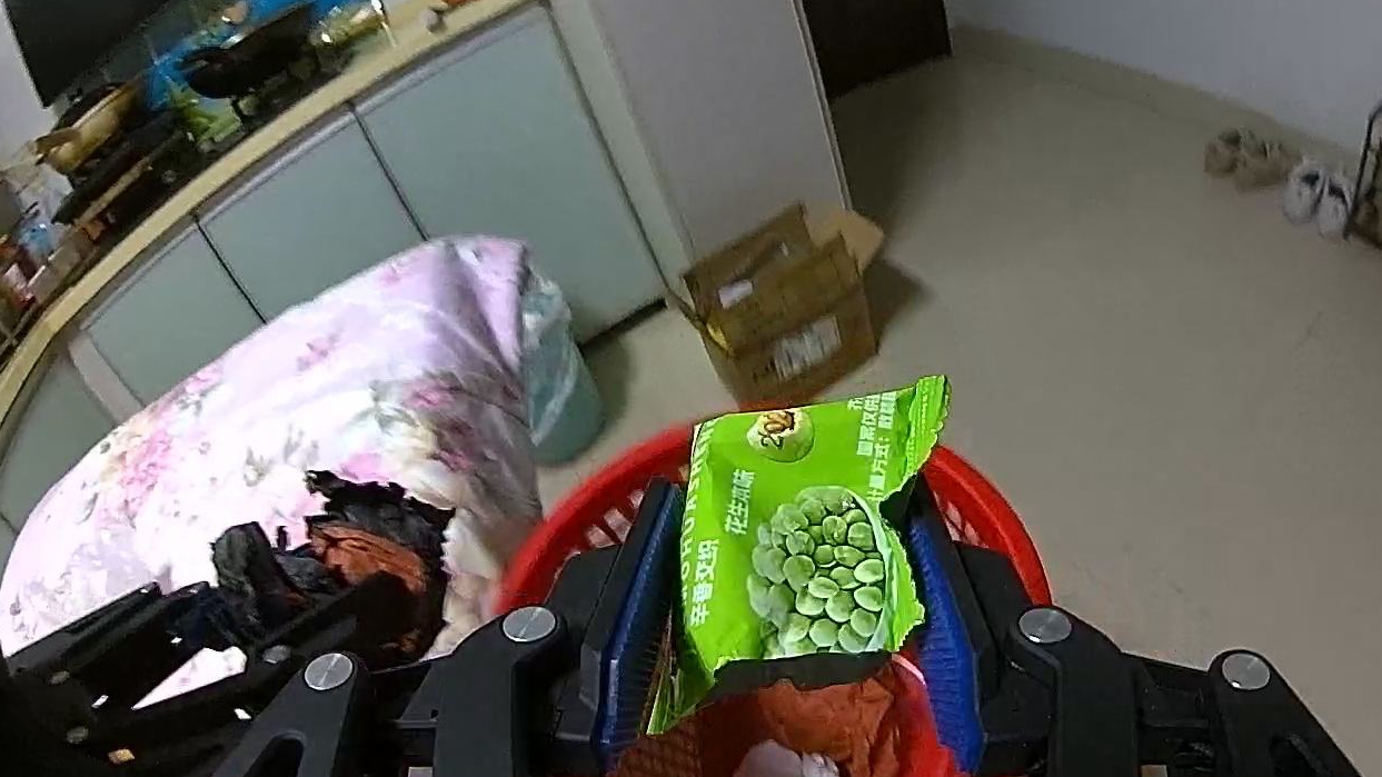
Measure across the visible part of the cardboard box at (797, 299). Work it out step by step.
Real size ~ 29.2 cm
Edge pixels: (756, 229), (842, 375)
Size in the image = sqrt((842 - 756)**2 + (375 - 229)**2) = 169 px
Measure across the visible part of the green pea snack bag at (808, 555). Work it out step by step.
Real size ~ 3.5 cm
Edge pixels: (681, 541), (910, 567)
Size in the image = sqrt((910 - 681)**2 + (567 - 541)**2) = 230 px
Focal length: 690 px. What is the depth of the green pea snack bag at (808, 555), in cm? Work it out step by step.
Depth = focal length * real size / size in the image = 690 * 3.5 / 230 = 10.5 cm
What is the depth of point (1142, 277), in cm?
121.4
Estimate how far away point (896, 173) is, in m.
1.698
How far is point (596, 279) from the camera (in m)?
1.358
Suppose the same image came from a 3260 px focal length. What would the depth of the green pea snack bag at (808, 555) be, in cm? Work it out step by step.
Depth = focal length * real size / size in the image = 3260 * 3.5 / 230 = 49.6 cm
